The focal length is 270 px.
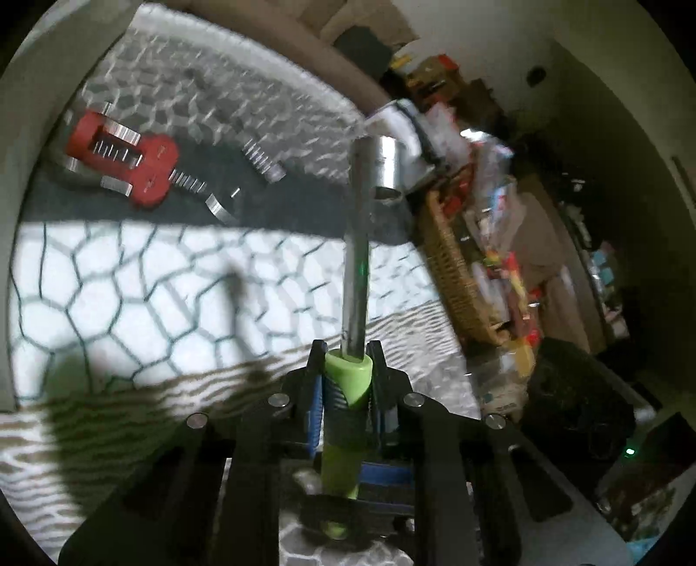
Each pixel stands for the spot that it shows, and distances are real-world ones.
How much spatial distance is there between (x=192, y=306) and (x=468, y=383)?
443mm

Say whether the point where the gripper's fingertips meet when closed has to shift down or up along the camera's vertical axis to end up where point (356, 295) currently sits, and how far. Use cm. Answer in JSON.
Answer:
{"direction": "up", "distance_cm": 2.9}

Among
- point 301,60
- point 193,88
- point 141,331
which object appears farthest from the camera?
point 301,60

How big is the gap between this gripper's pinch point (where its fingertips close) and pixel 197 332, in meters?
0.085

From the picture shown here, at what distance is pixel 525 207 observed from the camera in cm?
142.5

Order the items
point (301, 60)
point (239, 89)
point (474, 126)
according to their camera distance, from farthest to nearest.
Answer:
point (474, 126)
point (301, 60)
point (239, 89)

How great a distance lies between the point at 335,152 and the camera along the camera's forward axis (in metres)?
0.385

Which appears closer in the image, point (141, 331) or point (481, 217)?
point (141, 331)

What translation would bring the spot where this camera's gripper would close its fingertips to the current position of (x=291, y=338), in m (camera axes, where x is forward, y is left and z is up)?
(0.056, 0.039, -0.007)

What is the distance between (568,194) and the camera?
149.9 cm

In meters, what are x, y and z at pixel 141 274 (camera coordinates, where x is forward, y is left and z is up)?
(0.120, 0.116, 0.004)

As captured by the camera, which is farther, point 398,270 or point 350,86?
point 350,86

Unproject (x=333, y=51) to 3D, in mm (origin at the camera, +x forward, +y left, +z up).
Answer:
(958, 59, 1117)

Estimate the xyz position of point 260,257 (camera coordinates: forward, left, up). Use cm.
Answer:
(19.5, 6.4, 1.7)

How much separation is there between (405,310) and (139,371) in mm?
298

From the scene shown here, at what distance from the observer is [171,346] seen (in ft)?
0.392

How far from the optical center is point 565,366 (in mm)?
103

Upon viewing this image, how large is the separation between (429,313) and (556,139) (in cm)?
372.3

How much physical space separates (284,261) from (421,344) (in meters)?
0.213

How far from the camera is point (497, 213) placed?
18.30 inches

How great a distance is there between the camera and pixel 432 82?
148.6 centimetres

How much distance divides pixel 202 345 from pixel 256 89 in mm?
346

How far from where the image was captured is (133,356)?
10.0 centimetres

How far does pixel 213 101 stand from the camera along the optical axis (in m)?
0.218

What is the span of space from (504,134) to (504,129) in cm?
8.5

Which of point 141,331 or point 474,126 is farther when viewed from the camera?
point 474,126

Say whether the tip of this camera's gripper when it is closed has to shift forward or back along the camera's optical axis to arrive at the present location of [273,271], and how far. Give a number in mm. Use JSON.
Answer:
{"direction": "forward", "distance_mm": 69}
